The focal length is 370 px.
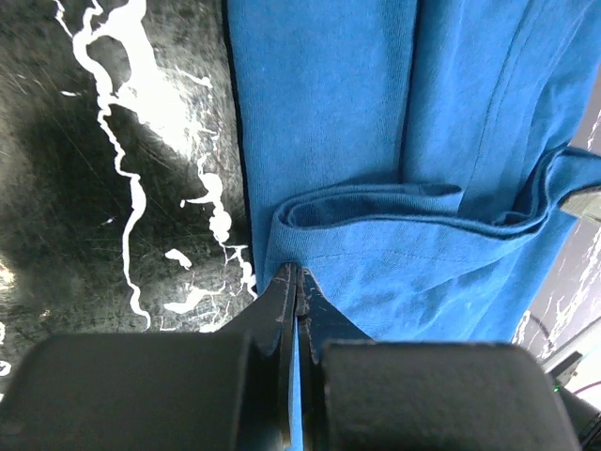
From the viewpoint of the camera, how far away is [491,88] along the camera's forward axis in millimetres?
187

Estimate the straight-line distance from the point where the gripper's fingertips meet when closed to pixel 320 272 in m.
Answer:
0.01

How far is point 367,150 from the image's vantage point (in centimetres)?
16.0

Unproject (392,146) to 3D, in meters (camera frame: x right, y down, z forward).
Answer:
(0.041, -0.038, 0.166)

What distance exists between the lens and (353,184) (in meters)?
0.16

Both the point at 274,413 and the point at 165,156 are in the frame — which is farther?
the point at 165,156

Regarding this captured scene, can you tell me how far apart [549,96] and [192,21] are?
8.09 inches

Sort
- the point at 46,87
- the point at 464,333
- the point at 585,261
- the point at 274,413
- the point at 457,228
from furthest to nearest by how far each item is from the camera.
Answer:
the point at 585,261
the point at 464,333
the point at 457,228
the point at 46,87
the point at 274,413

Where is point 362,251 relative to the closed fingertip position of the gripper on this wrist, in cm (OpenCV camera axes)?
(2.9, -0.9, 1.5)

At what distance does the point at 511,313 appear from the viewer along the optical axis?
27.3 centimetres

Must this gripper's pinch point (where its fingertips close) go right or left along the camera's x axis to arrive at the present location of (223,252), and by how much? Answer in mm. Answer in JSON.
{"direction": "left", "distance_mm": 29}

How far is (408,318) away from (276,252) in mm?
107

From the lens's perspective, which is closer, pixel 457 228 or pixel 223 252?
pixel 223 252

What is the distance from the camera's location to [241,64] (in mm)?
117

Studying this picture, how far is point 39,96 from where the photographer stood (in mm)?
95

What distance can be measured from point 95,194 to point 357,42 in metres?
0.11

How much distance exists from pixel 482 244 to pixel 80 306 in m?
0.19

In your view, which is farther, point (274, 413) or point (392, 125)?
point (392, 125)

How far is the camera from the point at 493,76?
0.604 feet

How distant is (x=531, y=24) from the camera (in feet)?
0.60

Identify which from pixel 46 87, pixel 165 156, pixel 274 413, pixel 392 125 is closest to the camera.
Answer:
pixel 274 413

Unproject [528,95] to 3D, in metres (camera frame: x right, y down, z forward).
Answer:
(0.126, -0.075, 0.202)

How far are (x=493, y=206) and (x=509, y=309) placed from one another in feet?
0.32

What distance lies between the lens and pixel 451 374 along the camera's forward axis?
3.2 centimetres

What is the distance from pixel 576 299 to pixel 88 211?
0.54 metres

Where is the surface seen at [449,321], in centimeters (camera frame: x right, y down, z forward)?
(9.6, 6.0, 23.7)

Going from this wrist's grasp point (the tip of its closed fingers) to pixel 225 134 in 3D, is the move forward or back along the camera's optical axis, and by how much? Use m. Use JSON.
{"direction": "back", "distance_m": 0.023}
